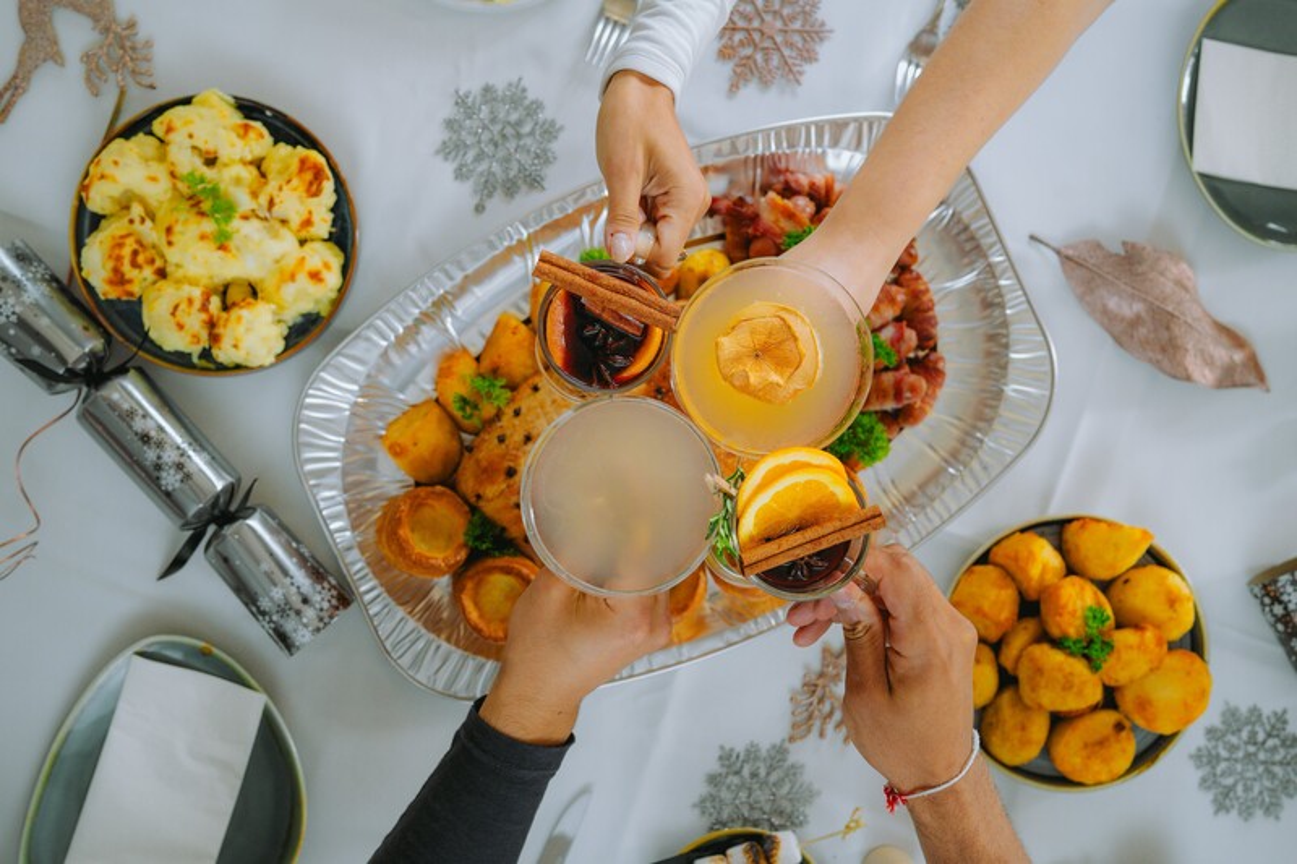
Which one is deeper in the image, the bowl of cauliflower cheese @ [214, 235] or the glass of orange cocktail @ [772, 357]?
The bowl of cauliflower cheese.
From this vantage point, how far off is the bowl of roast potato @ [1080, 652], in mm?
754 millimeters.
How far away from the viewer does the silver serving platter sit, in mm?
750 millimeters.
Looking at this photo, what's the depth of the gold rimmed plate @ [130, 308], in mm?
722 millimeters.
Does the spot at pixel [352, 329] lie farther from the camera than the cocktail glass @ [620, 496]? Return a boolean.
True
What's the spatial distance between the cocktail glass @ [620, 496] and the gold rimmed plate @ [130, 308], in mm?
369 millimeters.
